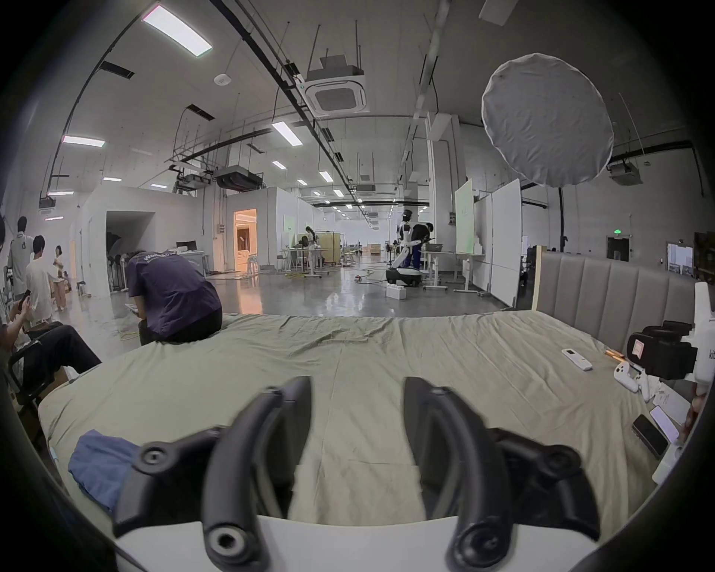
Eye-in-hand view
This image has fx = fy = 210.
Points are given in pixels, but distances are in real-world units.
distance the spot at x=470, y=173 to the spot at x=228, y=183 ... 7.66 metres.
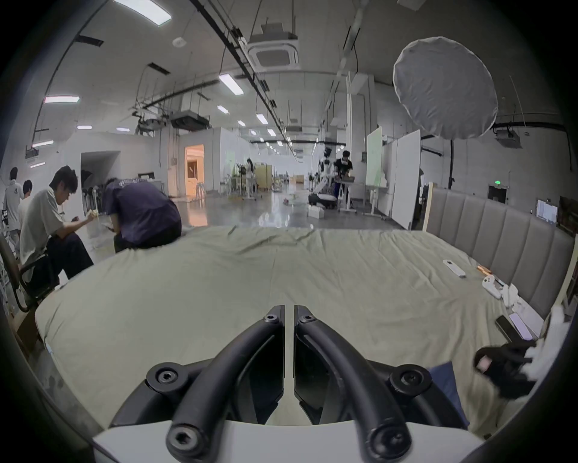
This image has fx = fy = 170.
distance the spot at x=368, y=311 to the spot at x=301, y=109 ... 8.14 metres.
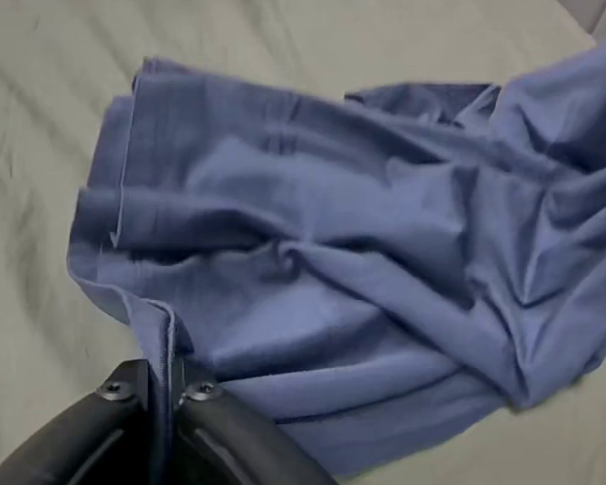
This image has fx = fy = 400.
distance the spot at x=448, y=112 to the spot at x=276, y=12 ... 0.18 metres.
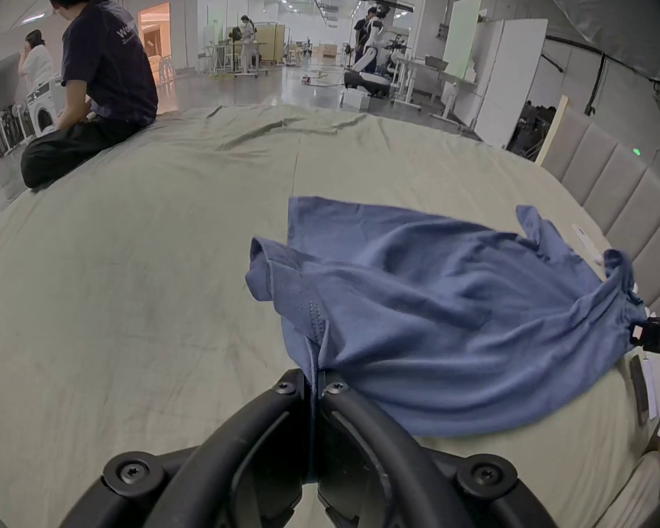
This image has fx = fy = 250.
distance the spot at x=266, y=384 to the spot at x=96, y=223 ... 0.37 metres.
